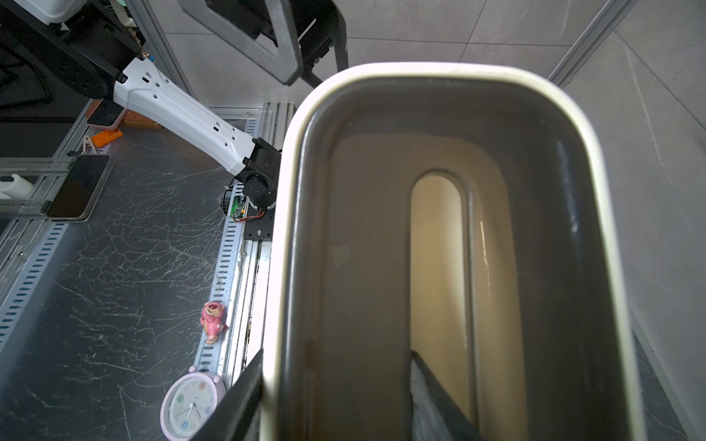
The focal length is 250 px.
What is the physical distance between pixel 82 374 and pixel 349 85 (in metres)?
0.623

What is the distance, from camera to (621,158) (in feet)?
1.740

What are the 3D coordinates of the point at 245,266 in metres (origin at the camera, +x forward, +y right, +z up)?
(0.513, -0.198, -0.088)

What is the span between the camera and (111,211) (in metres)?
0.556

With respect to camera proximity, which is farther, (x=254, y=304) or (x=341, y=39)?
(x=254, y=304)

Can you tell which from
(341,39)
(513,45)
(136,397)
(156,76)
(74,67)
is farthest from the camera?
(513,45)

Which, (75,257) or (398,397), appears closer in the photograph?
(398,397)

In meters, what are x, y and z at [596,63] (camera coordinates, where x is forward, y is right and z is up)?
(0.579, 0.600, 0.344)

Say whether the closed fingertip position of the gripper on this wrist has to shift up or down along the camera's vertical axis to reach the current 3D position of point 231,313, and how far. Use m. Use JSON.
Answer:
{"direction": "down", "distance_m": 0.113}

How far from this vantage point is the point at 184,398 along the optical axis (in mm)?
391

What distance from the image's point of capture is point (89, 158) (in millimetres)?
610

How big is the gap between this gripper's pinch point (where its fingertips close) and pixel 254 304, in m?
0.433

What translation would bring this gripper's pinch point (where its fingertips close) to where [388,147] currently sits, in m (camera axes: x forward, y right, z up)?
(0.001, 0.018, 0.077)

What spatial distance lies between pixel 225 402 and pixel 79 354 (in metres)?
0.586

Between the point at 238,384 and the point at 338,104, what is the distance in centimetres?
9.3

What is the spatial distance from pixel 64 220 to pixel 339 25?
698 mm

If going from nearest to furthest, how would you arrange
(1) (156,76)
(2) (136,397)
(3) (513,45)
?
(1) (156,76) → (2) (136,397) → (3) (513,45)

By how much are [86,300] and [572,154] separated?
0.704m

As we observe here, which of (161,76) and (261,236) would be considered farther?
(261,236)

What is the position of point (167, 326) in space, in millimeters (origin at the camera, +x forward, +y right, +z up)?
(457, -318, -181)

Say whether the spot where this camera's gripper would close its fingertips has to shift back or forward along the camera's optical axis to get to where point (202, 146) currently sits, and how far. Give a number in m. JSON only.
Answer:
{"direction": "forward", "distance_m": 0.325}

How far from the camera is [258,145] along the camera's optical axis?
0.472m

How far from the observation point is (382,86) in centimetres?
9.1

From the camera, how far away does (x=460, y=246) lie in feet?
0.350

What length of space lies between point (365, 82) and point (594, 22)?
81.2 cm

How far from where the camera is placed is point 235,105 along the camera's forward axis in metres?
0.740

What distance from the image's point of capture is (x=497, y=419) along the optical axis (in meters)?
0.098
